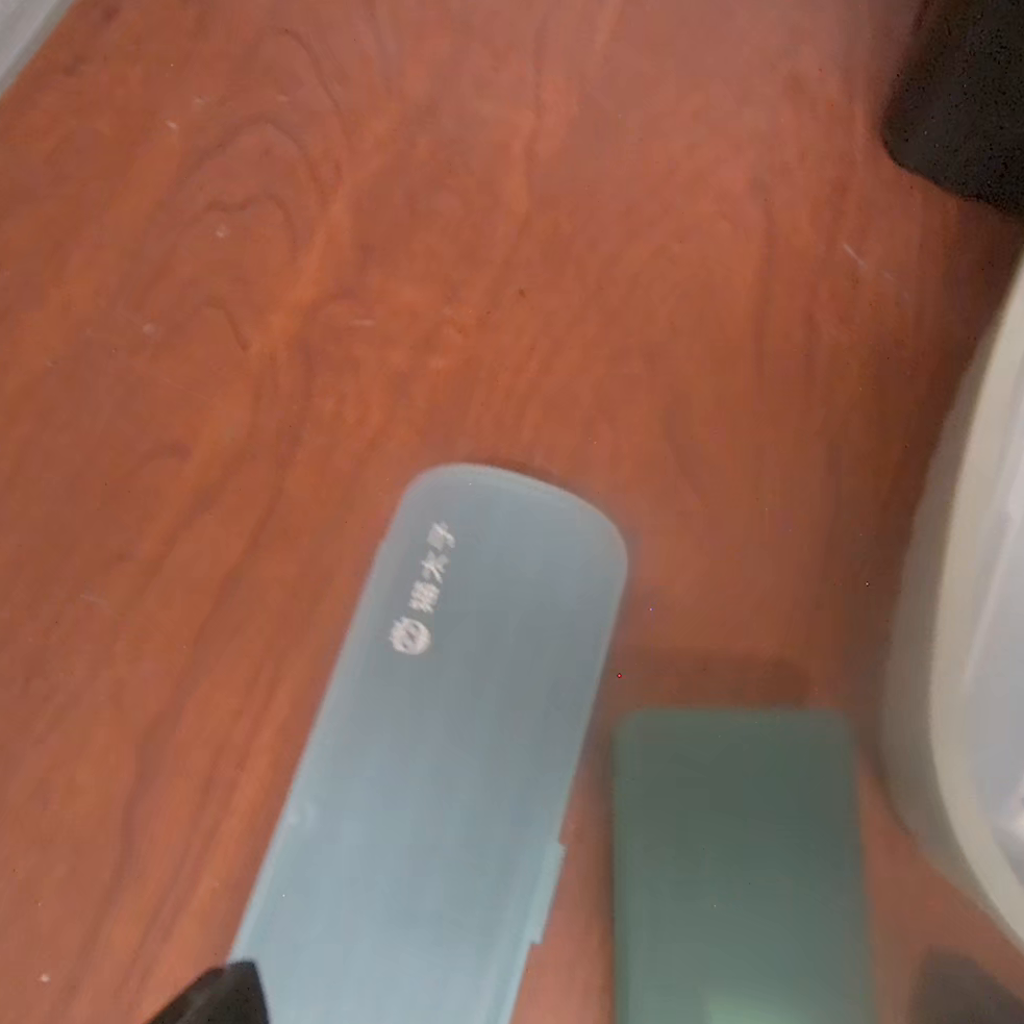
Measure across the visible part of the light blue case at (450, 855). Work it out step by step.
Physical span ≈ 7.7 cm
Endpoints: (285, 806), (553, 887)
Span in the image = √((553 - 285)² + (887 - 806)²) = 280 px
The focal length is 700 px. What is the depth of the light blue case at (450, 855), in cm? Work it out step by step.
Distance from the camera = focal length × physical span / span in the image = 700 × 7.7 / 280 = 19.2 cm
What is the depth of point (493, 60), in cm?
28.4
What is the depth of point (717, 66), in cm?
29.5
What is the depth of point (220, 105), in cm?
26.6
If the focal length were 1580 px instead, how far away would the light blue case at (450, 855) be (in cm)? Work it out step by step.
Distance from the camera = focal length × physical span / span in the image = 1580 × 7.7 / 280 = 43.5 cm
